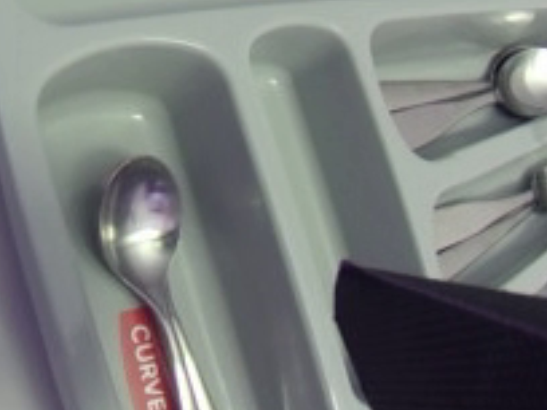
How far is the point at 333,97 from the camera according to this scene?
210 millimetres

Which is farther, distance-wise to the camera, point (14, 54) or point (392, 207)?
point (392, 207)

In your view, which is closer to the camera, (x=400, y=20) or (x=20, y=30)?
(x=20, y=30)

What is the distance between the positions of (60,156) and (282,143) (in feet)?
0.27

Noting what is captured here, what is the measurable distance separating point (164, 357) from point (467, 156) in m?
0.16

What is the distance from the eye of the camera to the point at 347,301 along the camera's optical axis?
0.374ft

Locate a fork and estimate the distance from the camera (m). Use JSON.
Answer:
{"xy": [542, 175], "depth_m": 0.332}

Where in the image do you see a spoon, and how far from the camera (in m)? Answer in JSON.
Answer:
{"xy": [146, 239], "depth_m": 0.176}

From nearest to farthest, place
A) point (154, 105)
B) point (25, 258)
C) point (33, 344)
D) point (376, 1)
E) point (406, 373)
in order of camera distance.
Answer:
point (406, 373) < point (25, 258) < point (33, 344) < point (154, 105) < point (376, 1)

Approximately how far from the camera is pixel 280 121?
0.22m

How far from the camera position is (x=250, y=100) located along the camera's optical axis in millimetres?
177

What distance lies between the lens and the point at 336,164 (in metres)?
0.22

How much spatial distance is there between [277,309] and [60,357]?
0.215ft

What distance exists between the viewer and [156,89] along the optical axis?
184 mm

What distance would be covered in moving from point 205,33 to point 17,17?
55 millimetres

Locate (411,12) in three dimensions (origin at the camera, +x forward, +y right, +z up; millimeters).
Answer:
(225, 56, 73)

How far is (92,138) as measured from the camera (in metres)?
0.18

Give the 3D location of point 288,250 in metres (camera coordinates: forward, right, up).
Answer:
(0.174, 0.004, -0.013)

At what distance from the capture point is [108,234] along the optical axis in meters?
0.17
